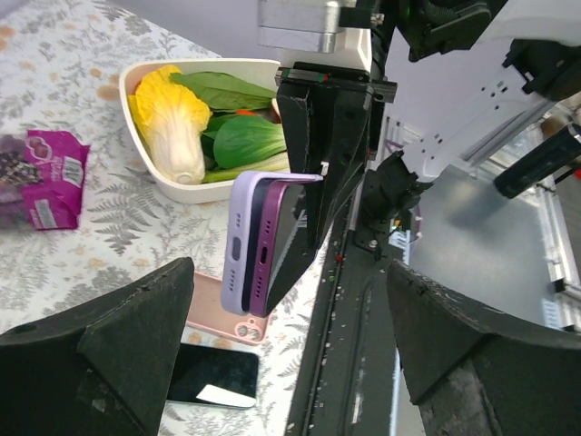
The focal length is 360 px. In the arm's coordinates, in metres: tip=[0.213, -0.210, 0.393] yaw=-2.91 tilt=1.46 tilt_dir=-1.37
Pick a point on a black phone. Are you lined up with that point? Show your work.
Black phone: pixel (213, 374)
Going straight down, the gripper lands at: (266, 294)
Error right in the picture ≈ 0.020 m, ignoring height (the point only appears left of the landing spot because of the viewpoint)
Error up in the picture ≈ 0.021 m, ignoring height (the point only appears below the landing spot because of the viewpoint)
Picture right, in the arm's axes = (cos(yaw), sin(yaw)) = (cos(-2.91), sin(-2.91)) = (-0.973, -0.230)
Picture up, in the arm's axes = (-sin(yaw), cos(yaw)) = (0.230, -0.973)
Move = error right × picture right + error up × picture up = 0.020 × (-0.973, -0.230) + 0.021 × (0.230, -0.973) = (-0.015, -0.025) m
Goal = tip + move = (0.213, -0.210) + (-0.015, -0.025) = (0.198, -0.235) m
Length of the move = √((-0.015)² + (-0.025)²) = 0.029 m
Lined up (within 0.02 m)? 0.029 ≥ 0.02, so no
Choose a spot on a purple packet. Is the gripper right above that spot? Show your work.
Purple packet: pixel (42, 177)
Going straight down, the gripper lands at: (266, 294)
Error right in the picture ≈ -0.240 m
Error up in the picture ≈ 0.229 m
Picture right, in the arm's axes = (cos(yaw), sin(yaw)) = (cos(-2.91), sin(-2.91)) = (-0.973, -0.230)
Picture up, in the arm's axes = (-sin(yaw), cos(yaw)) = (0.230, -0.973)
Move = error right × picture right + error up × picture up = -0.240 × (-0.973, -0.230) + 0.229 × (0.230, -0.973) = (0.286, -0.168) m
Goal = tip + move = (0.213, -0.210) + (0.286, -0.168) = (0.499, -0.378) m
Length of the move = √(0.286² + (-0.168)²) = 0.332 m
Lined up (within 0.02 m)? 0.332 ≥ 0.02, so no
